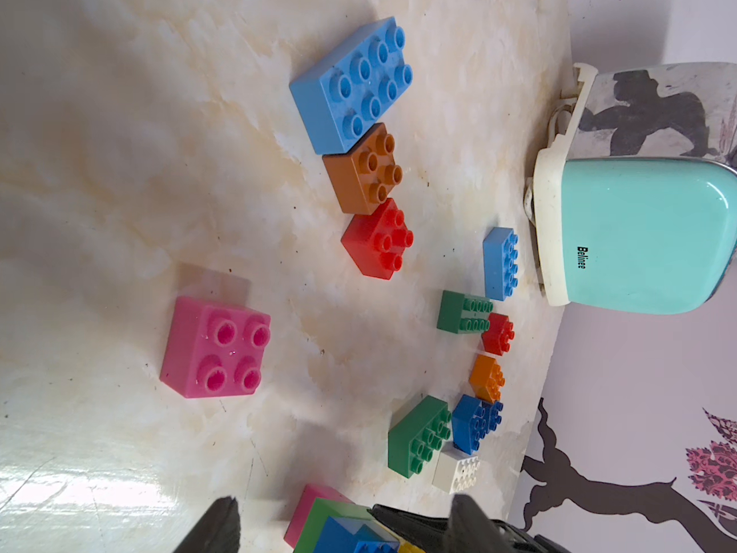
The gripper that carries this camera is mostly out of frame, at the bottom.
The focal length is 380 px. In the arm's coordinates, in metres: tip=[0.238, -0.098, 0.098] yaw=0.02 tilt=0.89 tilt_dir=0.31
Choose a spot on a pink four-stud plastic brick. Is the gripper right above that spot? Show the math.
Pink four-stud plastic brick: at (213, 349)
Spot straight below the gripper: (171, 408)
Error right in the image: about 0.008 m
Error up in the image: about 0.025 m
Image right, in the arm's axes = (cos(yaw), sin(yaw)) = (cos(0.02), sin(0.02)) = (1.000, 0.020)
Image up, in the arm's axes = (-sin(yaw), cos(yaw)) = (-0.020, 1.000)
Move = error right * image right + error up * image up = 0.008 * (1.000, 0.020) + 0.025 * (-0.020, 1.000) = (0.007, 0.025) m
New position = tip + move = (0.238, -0.098) + (0.007, 0.025) = (0.245, -0.073) m
Length of the move = sqrt(0.007^2 + 0.025^2) = 0.026 m
Lined up (within 0.02 m)? 0.026 >= 0.02, so no
